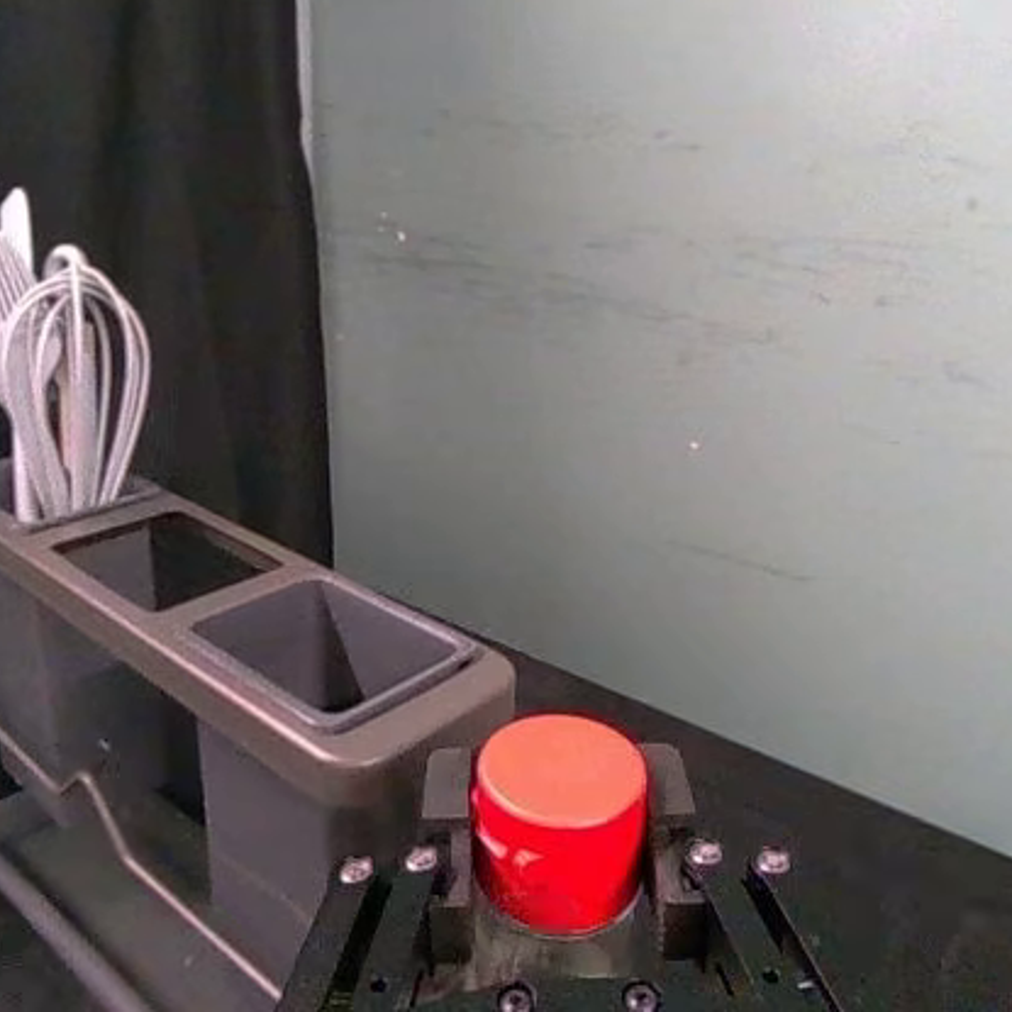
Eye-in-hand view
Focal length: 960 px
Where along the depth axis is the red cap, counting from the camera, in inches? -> 5.2
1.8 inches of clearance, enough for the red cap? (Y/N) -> Y
